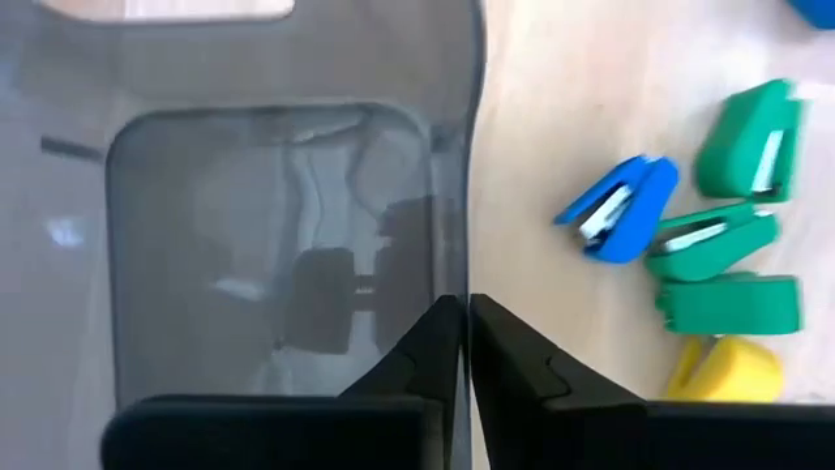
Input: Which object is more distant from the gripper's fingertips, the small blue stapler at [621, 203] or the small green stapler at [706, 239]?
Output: small green stapler
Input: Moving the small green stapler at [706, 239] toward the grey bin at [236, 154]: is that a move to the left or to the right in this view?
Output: left
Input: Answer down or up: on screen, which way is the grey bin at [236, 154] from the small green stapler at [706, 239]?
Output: up
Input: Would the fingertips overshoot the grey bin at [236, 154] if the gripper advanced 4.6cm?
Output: Nope
